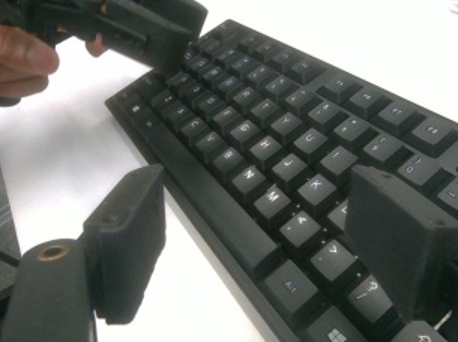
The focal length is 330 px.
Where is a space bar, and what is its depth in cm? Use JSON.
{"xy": [247, 242], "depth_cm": 14.7}
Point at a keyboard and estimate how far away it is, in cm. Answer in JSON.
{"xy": [259, 123], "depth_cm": 19.2}
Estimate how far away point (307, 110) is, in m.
0.187
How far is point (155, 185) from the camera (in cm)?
8.8
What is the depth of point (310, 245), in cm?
13.8
